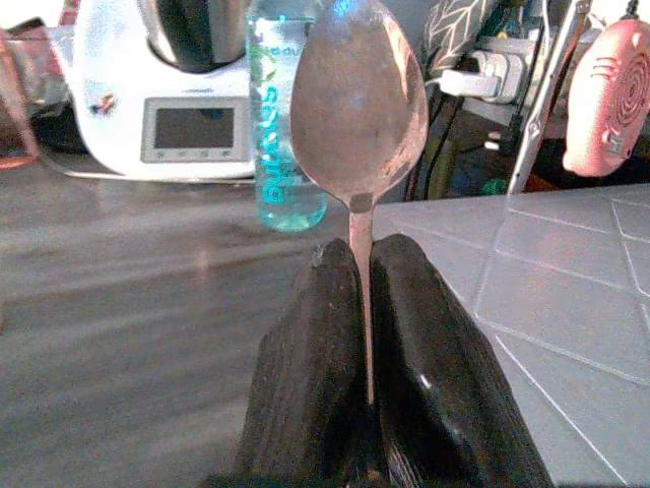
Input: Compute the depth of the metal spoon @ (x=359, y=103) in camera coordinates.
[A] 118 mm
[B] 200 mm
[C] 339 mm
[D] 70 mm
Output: A
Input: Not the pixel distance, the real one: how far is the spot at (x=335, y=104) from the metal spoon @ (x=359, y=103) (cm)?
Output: 0.7 cm
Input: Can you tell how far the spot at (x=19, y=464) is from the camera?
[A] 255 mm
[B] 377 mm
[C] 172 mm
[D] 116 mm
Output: C
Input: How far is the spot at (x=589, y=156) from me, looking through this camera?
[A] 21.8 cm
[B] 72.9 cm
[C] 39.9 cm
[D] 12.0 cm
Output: C
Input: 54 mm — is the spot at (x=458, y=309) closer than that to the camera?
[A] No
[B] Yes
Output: A
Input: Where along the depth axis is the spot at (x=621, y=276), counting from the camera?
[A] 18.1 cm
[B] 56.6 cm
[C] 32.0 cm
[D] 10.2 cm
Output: C
